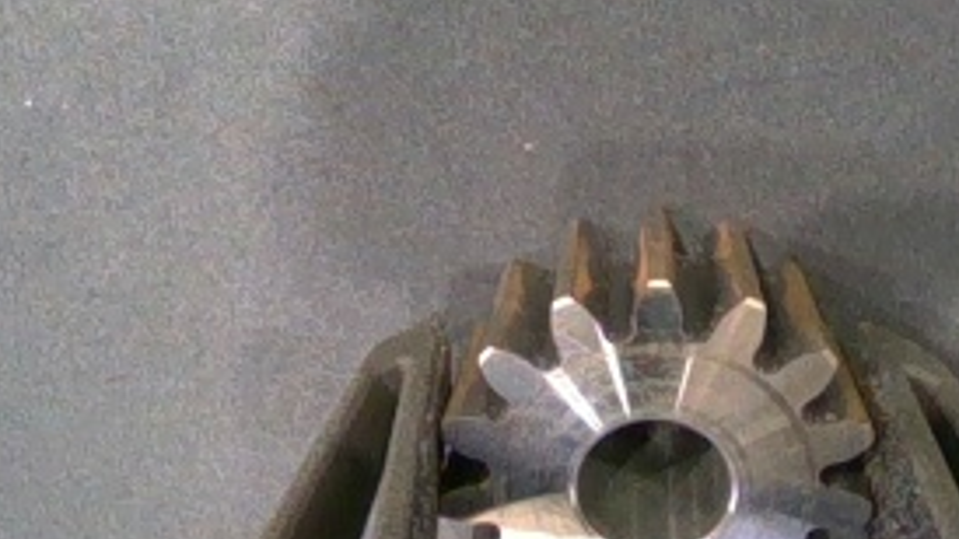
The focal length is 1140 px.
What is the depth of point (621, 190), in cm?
12.2
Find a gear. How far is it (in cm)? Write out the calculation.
Position in the image: (656, 502)
Edge pixels: (446, 437), (869, 437)
Size in pixels = 869 - 446 = 423 px
Physical size ≈ 4.0 cm
Depth = focal length · physical size / size in pixels = 1140 · 4.0 / 423 = 10.8 cm
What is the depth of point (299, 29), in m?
0.12
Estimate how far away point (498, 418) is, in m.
0.11
